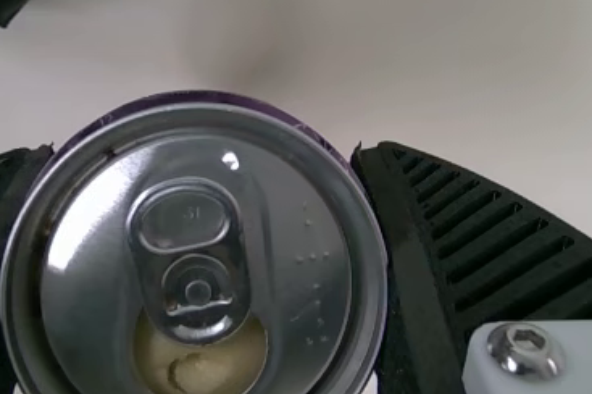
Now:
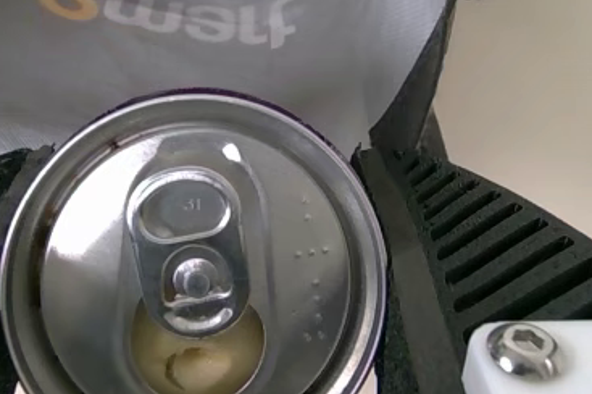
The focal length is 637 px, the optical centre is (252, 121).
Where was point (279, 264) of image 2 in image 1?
moved
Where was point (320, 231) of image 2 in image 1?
moved
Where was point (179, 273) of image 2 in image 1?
moved
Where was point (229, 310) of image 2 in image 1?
moved
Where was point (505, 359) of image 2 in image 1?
on the gripper
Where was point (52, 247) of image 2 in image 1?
moved
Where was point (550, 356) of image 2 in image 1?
on the gripper
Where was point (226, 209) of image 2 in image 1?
moved
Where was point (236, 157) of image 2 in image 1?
moved
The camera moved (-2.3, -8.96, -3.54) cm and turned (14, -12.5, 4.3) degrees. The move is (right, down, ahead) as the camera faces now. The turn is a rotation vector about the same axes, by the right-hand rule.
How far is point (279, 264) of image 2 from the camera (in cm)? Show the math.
In image 1: it moved, so can't triangulate
Depth ≈ 9.2 cm
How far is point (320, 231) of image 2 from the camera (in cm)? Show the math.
In image 1: it moved, so can't triangulate
Depth ≈ 9.3 cm
